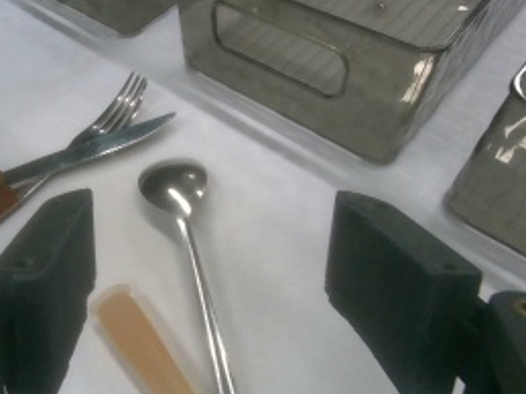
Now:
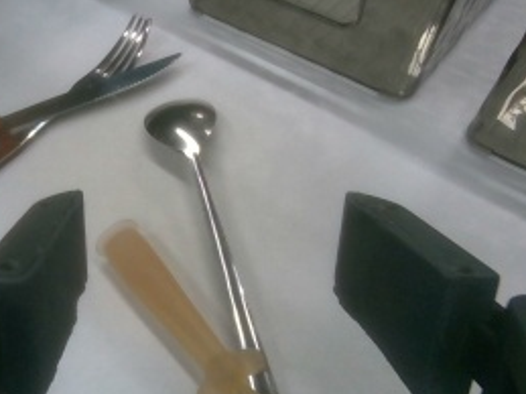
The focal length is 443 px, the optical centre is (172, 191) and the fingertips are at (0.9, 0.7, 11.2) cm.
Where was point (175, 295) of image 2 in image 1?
[162, 361]
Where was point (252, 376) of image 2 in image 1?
out of view
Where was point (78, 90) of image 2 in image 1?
[76, 146]
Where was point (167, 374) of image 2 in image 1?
out of view
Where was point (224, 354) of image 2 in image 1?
out of view
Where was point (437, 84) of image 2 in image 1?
[417, 149]
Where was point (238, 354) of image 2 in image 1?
out of view
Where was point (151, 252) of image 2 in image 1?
[142, 317]
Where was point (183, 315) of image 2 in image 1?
[169, 382]
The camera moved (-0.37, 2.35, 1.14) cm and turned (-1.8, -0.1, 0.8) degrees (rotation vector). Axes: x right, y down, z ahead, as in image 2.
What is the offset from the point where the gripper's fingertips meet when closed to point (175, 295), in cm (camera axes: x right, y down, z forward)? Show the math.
In image 1: (162, 361)
Lens distortion: small
Corrected for the turn = (162, 361) rotated by (1.8, 0.1, -0.8) degrees = (165, 345)
Disparity in y = 345 - 295 = 50 px
Pixels from centre = 345 - 191 = 154 px
Depth = (focal length * move down - pixels from centre * move ahead) / disparity = (443 * 2.35 - 154 * 1.14) / 50 = (1041.05 - 175.56) / 50 = 865.49 / 50 = 17.3 cm
Right of the camera = (x - centre x) * depth / focal length = (175 - 172) * 17.3 / 443 = 0.1 cm
Down from the camera = (y - centre y) * depth / focal length = (295 - 191) * 17.3 / 443 = 4.1 cm
Offset = (right, down, depth) - fingertips = (0.1, 4.1, 17.3) - (0.9, 0.7, 11.2) = (-0.8, 3.4, 6.1) cm
Between the fingers? no
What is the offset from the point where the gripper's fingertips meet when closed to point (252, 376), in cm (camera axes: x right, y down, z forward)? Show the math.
In image 1: out of view, so can't triangulate
Estimated depth ≈ 15.0 cm
Right of the camera = (x - centre x) * depth / focal length = (252 - 172) * 15.0 / 443 = 2.7 cm
Down from the camera = (y - centre y) * depth / focal length = (376 - 191) * 15.0 / 443 = 6.3 cm
Offset = (right, down, depth) - fingertips = (2.7, 6.3, 15.0) - (0.9, 0.7, 11.2) = (1.8, 5.6, 3.8) cm
Between the fingers? no
